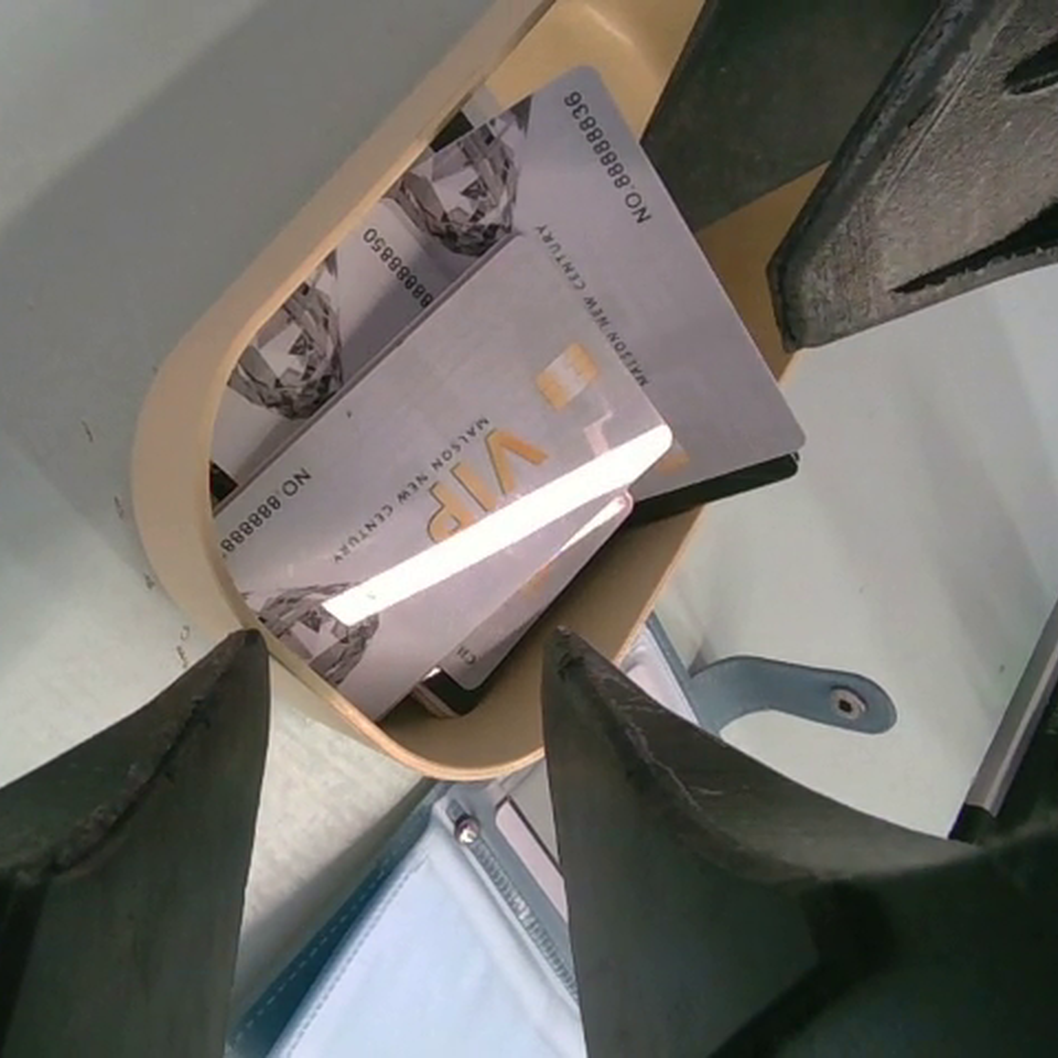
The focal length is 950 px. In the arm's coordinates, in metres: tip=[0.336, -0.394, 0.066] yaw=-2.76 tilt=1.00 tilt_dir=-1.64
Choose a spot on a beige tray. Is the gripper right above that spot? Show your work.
Beige tray: pixel (618, 589)
Going straight down, the gripper lands at: (315, 627)
Offset right in the picture ≈ 0.066 m
Offset up in the picture ≈ 0.005 m
Picture right, in the arm's axes = (cos(yaw), sin(yaw)) = (cos(-2.76), sin(-2.76)) = (-0.928, -0.372)
Picture up, in the arm's axes = (-sin(yaw), cos(yaw)) = (0.372, -0.928)
Move = offset right × picture right + offset up × picture up = 0.066 × (-0.928, -0.372) + 0.005 × (0.372, -0.928) = (-0.059, -0.029) m
New position = tip + move = (0.336, -0.394) + (-0.059, -0.029) = (0.277, -0.423) m
Length of the move = √((-0.059)² + (-0.029)²) = 0.066 m
Lined up (within 0.02 m)? 0.066 ≥ 0.02, so no
